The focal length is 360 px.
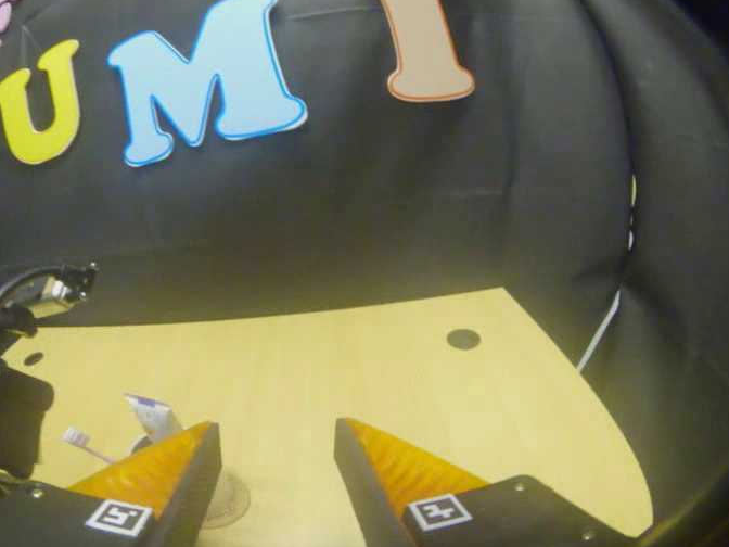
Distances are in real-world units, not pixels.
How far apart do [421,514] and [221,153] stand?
0.594 meters

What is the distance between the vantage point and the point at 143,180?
0.537 meters

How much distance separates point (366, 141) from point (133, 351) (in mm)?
615

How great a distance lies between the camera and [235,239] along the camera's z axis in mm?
596

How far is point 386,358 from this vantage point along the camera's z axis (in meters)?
0.524

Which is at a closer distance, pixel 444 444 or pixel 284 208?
pixel 444 444

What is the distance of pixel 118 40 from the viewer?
15.96 inches

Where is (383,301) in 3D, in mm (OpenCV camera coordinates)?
(38, 61, 679)

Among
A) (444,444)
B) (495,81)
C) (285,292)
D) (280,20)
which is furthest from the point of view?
(285,292)

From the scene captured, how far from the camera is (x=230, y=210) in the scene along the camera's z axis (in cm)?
56.7

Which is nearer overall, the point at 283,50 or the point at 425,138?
the point at 283,50

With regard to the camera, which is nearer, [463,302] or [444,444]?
[444,444]

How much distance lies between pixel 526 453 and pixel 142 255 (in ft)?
2.481

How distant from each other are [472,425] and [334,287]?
38.5 centimetres

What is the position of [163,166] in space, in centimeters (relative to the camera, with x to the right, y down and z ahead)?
(-35.4, -22.6, 52.7)

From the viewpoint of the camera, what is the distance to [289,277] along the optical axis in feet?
2.095

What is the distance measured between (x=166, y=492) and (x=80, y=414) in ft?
1.708

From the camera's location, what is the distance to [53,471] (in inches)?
9.98

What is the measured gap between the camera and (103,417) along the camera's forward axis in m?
0.378

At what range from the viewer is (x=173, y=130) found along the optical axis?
49.6 centimetres

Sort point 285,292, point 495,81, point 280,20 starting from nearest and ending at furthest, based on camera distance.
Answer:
point 280,20, point 495,81, point 285,292

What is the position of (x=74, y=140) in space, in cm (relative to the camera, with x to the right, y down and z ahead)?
(-58.1, -33.0, 48.8)

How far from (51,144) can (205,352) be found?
629mm
